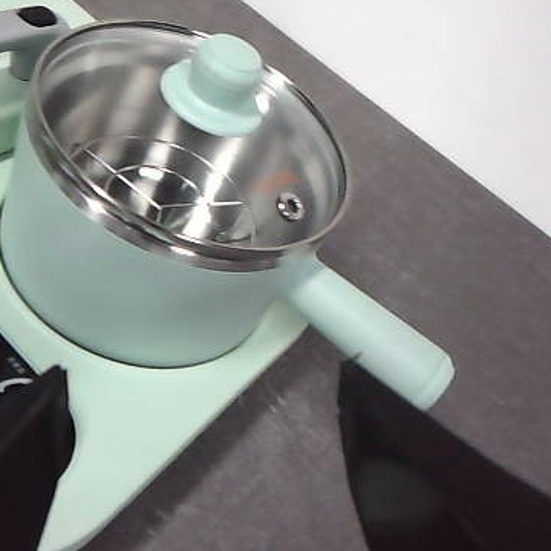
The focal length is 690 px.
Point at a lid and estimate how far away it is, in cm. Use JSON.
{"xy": [201, 155], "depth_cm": 35.8}
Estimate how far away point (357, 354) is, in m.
0.32
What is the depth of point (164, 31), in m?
0.35
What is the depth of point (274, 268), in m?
0.30
